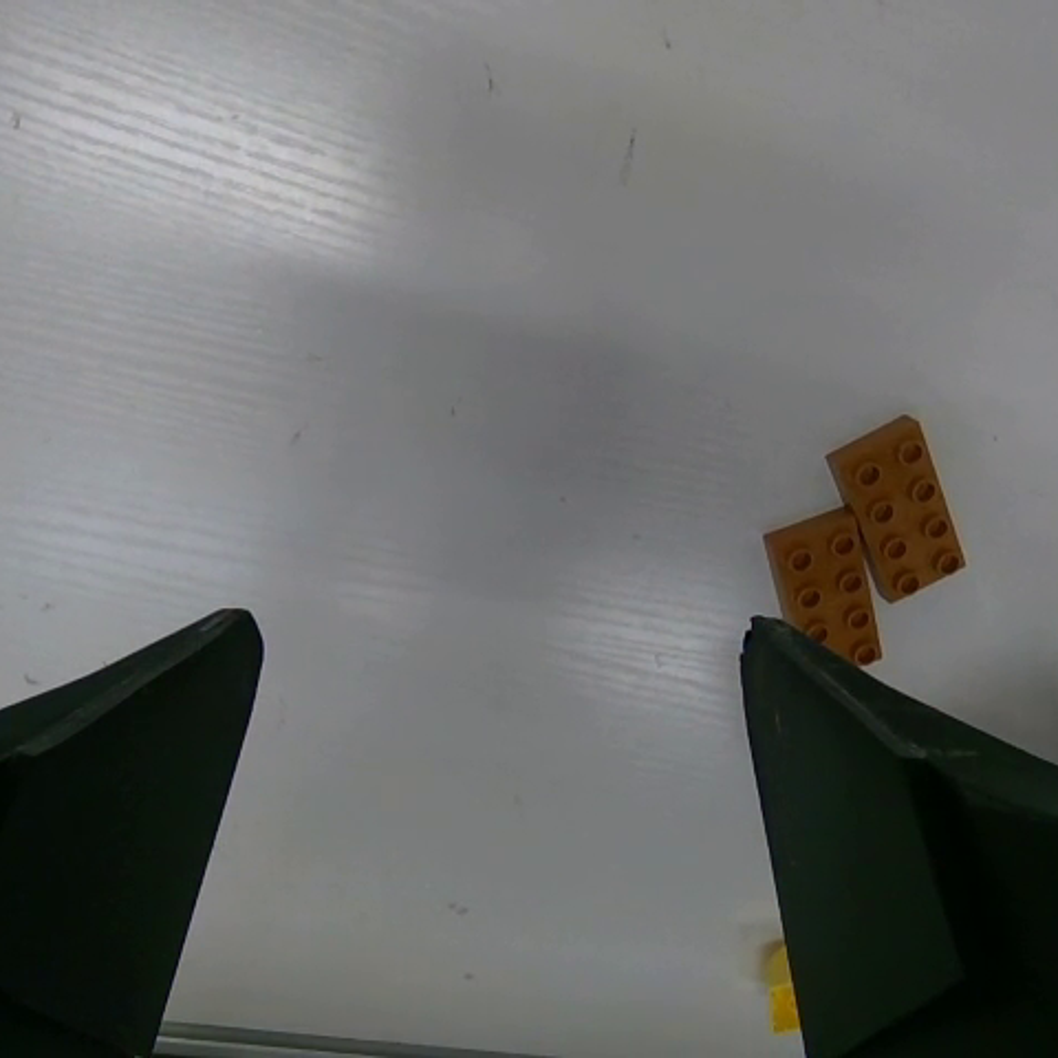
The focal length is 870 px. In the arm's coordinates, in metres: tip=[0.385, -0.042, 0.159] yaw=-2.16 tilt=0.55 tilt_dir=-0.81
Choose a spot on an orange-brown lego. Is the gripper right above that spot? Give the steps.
Orange-brown lego: pixel (818, 571)
Where the gripper would land: (446, 437)
Offset right in the image: about 0.132 m
Offset up in the image: about -0.050 m
Image right, in the arm's axes = (cos(yaw), sin(yaw)) = (cos(-2.16), sin(-2.16)) = (-0.556, -0.831)
Image up, in the arm's axes = (-sin(yaw), cos(yaw)) = (0.831, -0.556)
Move = offset right * image right + offset up * image up = 0.132 * (-0.556, -0.831) + (-0.050) * (0.831, -0.556) = (-0.115, -0.082) m
Target = tip + move = (0.385, -0.042) + (-0.115, -0.082) = (0.270, -0.124) m
Distance to move = sqrt((-0.115)^2 + (-0.082)^2) = 0.141 m
Lined up (within 0.02 m)? 0.141 >= 0.02, so no
